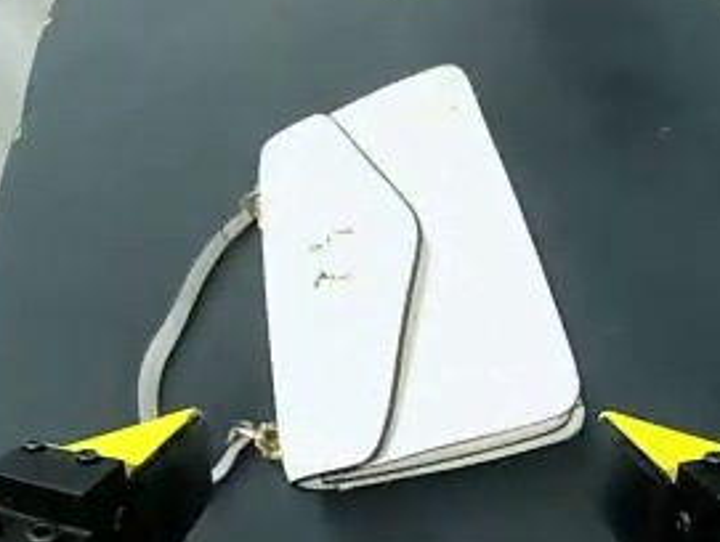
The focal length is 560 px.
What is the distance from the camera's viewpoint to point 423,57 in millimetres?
401

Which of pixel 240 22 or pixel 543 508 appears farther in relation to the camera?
pixel 240 22

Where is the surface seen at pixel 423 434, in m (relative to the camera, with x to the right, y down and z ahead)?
(0.025, 0.067, 0.222)

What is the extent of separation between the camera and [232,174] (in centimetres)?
40.9

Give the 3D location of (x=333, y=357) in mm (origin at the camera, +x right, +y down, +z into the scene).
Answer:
(-12, 39, 253)

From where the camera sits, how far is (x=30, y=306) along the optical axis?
0.422m

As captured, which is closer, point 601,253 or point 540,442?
point 540,442

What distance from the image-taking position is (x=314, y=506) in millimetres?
277

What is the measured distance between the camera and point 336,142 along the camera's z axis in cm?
31.0

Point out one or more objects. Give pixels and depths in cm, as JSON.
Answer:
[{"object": "bag", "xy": [410, 277], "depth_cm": 25.6}]

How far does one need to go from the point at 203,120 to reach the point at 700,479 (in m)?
0.454

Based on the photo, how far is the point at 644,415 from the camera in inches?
9.55

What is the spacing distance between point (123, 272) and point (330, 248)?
8.04 inches

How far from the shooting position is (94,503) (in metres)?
0.073

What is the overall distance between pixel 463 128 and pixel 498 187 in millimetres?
44

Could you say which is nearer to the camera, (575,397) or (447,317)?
(575,397)

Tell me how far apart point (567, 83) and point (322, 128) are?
169 millimetres

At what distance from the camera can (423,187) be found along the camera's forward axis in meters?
0.279
